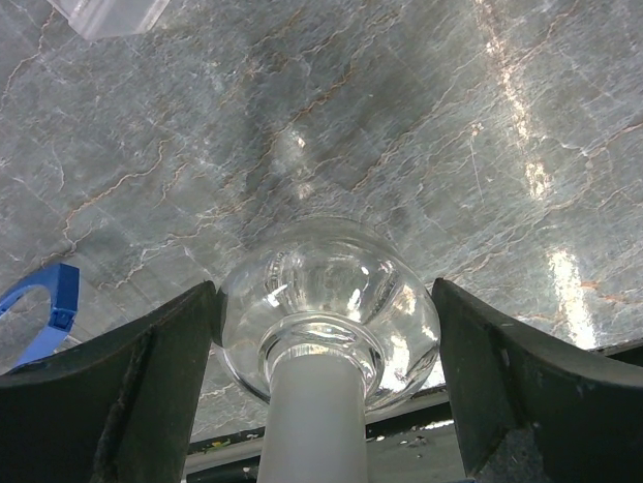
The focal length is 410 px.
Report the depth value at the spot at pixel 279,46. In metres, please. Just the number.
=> 0.135
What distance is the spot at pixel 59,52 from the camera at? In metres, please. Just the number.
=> 0.143
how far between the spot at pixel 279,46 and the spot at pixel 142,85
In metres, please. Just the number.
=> 0.052
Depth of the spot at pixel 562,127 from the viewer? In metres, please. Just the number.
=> 0.139
